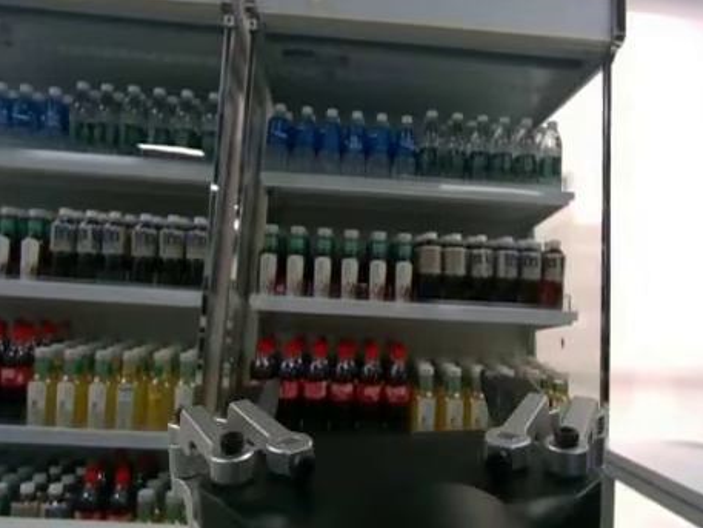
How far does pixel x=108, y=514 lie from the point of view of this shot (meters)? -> around 1.2 m
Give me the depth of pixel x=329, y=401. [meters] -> around 1.3 m
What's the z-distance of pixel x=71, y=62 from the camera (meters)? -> around 1.6 m
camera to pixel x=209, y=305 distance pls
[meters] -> around 1.2 m
